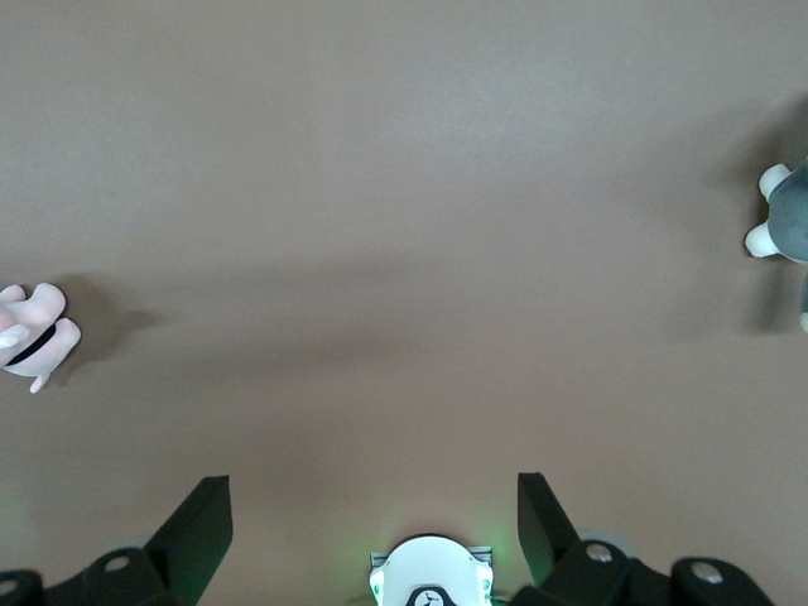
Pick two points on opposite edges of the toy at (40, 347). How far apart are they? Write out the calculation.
Physical size ≈ 14.4 cm
Opposite edges: (40, 284), (40, 389)
Apparent size = 389 - 284 = 105 px
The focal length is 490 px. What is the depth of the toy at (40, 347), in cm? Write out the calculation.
Distance = focal length * physical size / apparent size = 490 * 14.4 / 105 = 67.2 cm
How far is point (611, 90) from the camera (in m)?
0.577
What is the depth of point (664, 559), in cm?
74.1
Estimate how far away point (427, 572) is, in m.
0.684
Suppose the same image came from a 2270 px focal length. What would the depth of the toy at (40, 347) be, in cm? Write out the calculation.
Distance = focal length * physical size / apparent size = 2270 * 14.4 / 105 = 311.3 cm
